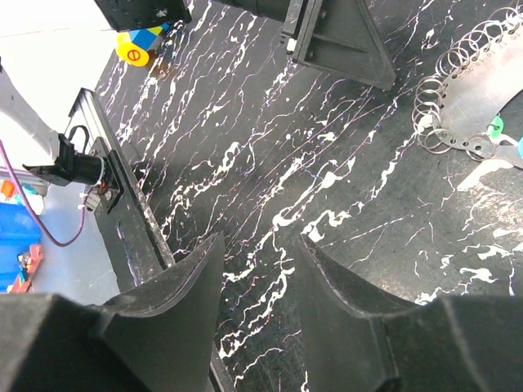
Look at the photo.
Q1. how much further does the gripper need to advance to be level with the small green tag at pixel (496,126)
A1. 12.6cm

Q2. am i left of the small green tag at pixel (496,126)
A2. yep

